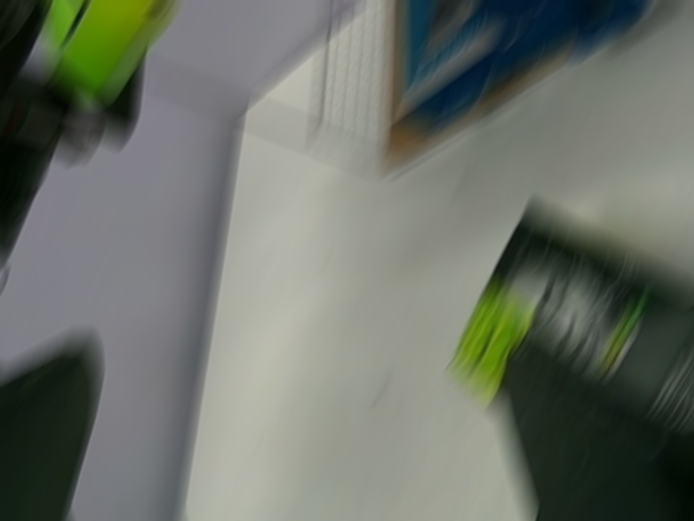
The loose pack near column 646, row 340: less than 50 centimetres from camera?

Yes.

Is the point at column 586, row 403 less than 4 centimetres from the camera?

No.

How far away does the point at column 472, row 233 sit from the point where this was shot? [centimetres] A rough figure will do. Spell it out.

Forty-nine centimetres.

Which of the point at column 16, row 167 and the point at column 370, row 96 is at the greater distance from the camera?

The point at column 370, row 96.

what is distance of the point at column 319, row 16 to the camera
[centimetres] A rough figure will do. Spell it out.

Seventy-six centimetres.

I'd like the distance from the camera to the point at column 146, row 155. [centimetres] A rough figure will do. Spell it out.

Ninety-three centimetres.

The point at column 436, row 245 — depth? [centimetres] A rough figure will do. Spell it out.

Fifty-two centimetres.

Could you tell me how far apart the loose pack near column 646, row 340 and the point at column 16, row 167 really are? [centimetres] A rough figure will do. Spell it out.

Thirty-seven centimetres.

